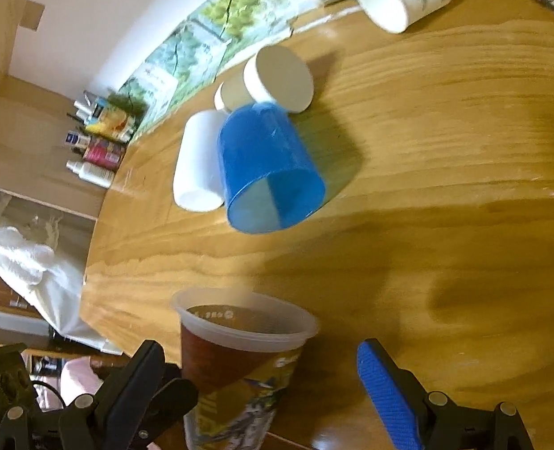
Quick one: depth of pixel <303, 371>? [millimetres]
171 millimetres
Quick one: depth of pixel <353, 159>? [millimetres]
206 millimetres
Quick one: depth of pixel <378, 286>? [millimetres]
163 millimetres
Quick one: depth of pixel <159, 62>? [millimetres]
480 millimetres
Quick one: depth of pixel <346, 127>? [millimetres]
220 millimetres
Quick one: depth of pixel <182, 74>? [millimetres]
519 millimetres
